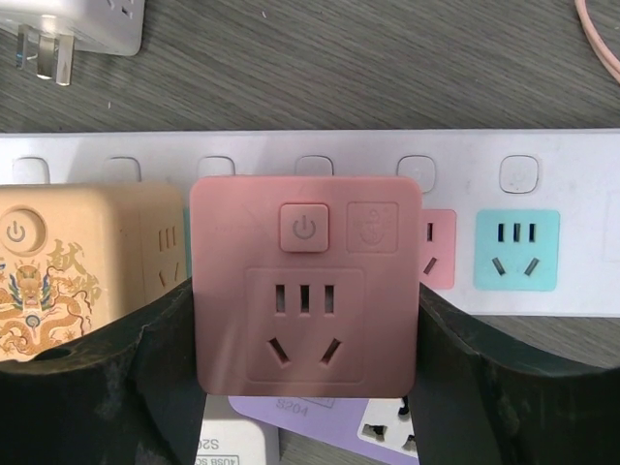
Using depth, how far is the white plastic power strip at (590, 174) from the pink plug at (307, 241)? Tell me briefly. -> About 13.2 centimeters.
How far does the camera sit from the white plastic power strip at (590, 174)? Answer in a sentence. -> The white plastic power strip at (590, 174) sits about 16.8 centimeters away.
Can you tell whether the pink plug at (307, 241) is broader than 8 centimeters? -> nope
